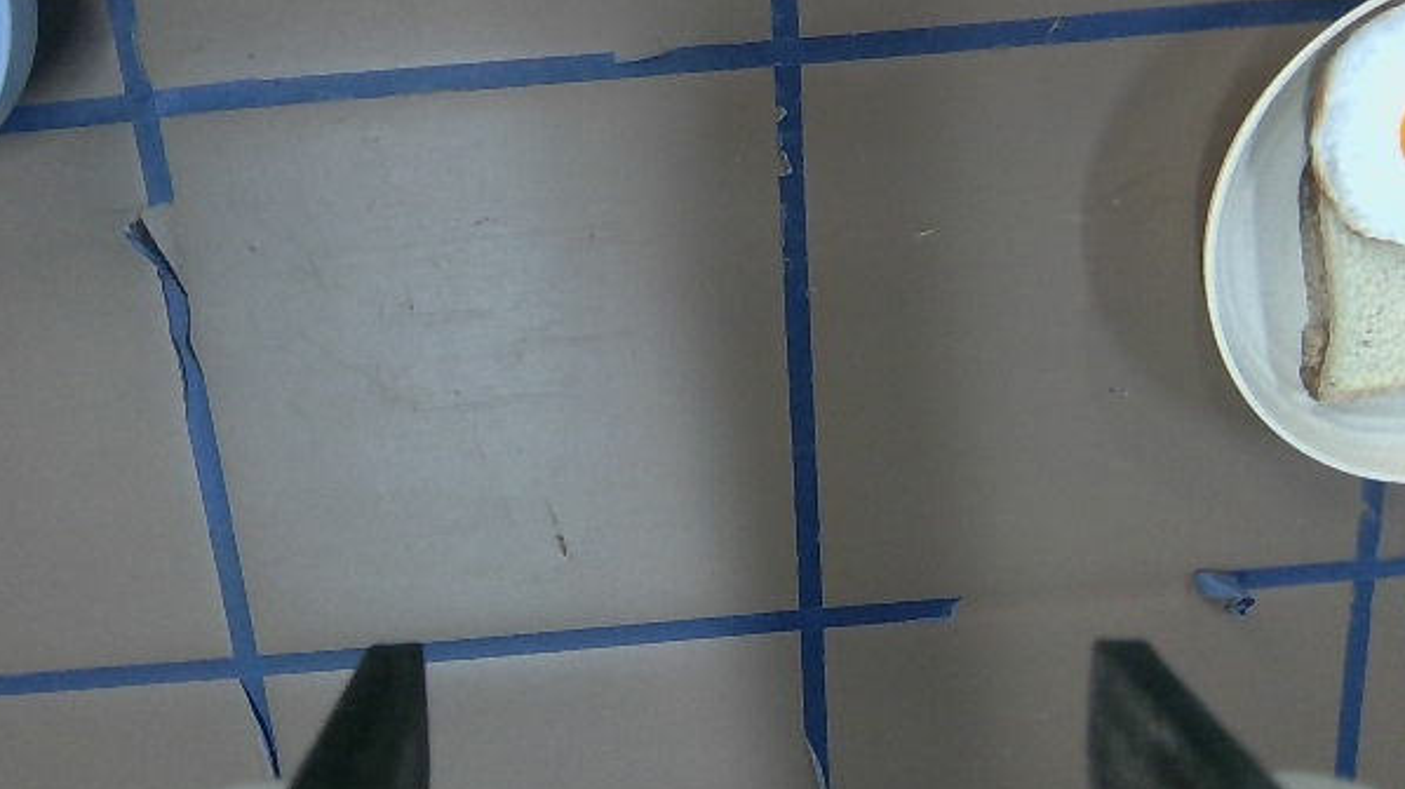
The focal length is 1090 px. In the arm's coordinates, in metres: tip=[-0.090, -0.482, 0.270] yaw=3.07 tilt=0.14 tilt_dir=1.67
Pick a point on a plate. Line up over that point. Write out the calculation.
Plate: at (1251, 252)
Going straight down, the gripper lands at: (679, 262)
Error right in the picture ≈ 0.220 m
Error up in the picture ≈ 0.003 m
Picture right, in the arm's axes = (cos(yaw), sin(yaw)) = (cos(3.07), sin(3.07)) = (-0.997, 0.072)
Picture up, in the arm's axes = (-sin(yaw), cos(yaw)) = (-0.072, -0.997)
Move = error right × picture right + error up × picture up = 0.220 × (-0.997, 0.072) + 0.003 × (-0.072, -0.997) = (-0.220, 0.013) m
New position = tip + move = (-0.090, -0.482) + (-0.220, 0.013) = (-0.310, -0.469) m
Length of the move = √((-0.220)² + 0.013²) = 0.220 m
Lined up before moving (within 0.02 m)? 0.220 ≥ 0.02, so no
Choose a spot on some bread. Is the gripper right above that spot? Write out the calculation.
Bread: at (1354, 344)
Going straight down, the gripper lands at: (679, 262)
Error right in the picture ≈ 0.262 m
Error up in the picture ≈ -0.032 m
Picture right, in the arm's axes = (cos(yaw), sin(yaw)) = (cos(3.07), sin(3.07)) = (-0.997, 0.072)
Picture up, in the arm's axes = (-sin(yaw), cos(yaw)) = (-0.072, -0.997)
Move = error right × picture right + error up × picture up = 0.262 × (-0.997, 0.072) + (-0.032) × (-0.072, -0.997) = (-0.259, 0.051) m
New position = tip + move = (-0.090, -0.482) + (-0.259, 0.051) = (-0.349, -0.431) m
Length of the move = √((-0.259)² + 0.051²) = 0.264 m
Lined up (within 0.02 m)? 0.264 ≥ 0.02, so no
